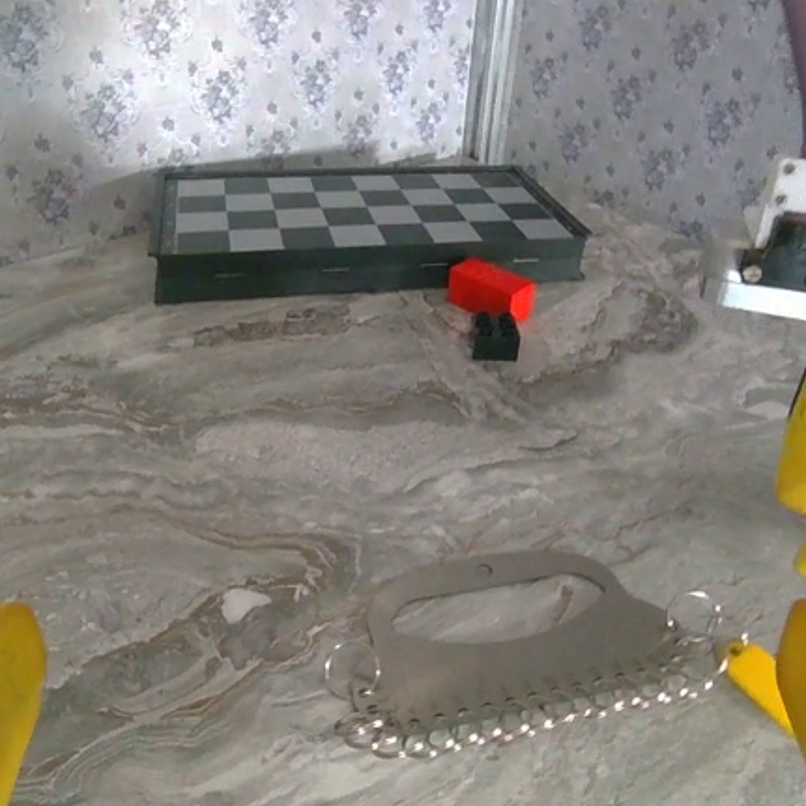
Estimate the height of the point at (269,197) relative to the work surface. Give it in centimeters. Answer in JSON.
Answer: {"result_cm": 4.0}
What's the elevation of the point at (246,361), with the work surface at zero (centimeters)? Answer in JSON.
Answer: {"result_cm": 0.0}
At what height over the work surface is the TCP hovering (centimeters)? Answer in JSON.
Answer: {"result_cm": 19.5}
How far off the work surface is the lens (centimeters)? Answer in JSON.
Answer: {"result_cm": 27.5}
